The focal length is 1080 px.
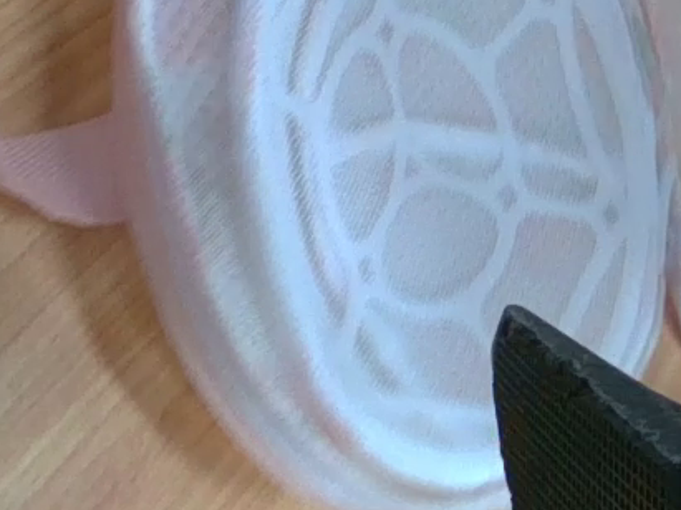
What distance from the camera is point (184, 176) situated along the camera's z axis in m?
0.187

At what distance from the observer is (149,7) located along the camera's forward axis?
0.184m

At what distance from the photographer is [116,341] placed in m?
0.210

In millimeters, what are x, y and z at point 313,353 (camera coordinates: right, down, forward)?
(-6, 18, 201)

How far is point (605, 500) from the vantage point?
4.23 inches

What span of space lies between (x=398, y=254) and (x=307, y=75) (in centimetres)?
4.4

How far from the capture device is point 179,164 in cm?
18.6

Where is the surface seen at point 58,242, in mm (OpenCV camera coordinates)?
(-54, -2, 201)

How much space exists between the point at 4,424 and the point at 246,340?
47mm

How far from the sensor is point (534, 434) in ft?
0.430

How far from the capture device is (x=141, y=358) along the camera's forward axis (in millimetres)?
214

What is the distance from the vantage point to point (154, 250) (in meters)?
0.191

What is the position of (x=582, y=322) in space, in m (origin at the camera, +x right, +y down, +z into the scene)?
(0.064, 0.018, 0.298)

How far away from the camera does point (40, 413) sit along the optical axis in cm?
19.8

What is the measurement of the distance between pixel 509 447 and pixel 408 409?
78 mm
